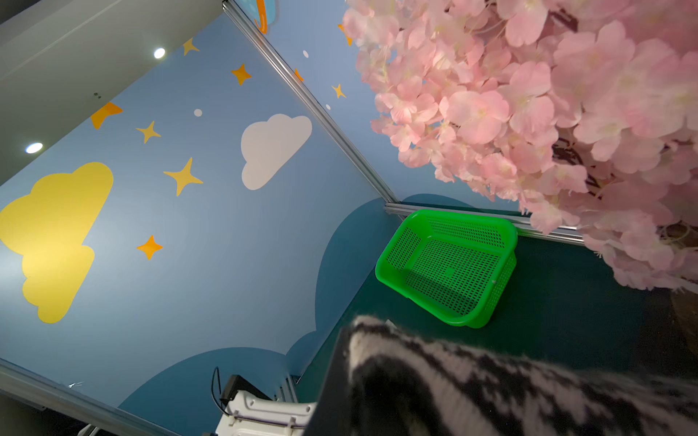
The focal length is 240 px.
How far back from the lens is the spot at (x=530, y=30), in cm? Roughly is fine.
approximately 15 centimeters
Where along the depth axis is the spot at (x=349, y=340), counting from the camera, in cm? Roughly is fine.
approximately 8 centimeters
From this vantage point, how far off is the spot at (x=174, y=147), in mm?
approximately 754 millimeters
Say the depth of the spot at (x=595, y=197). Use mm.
approximately 222 millimeters
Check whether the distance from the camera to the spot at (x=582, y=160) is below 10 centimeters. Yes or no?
no
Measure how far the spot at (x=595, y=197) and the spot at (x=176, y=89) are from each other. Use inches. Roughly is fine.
approximately 39 inches
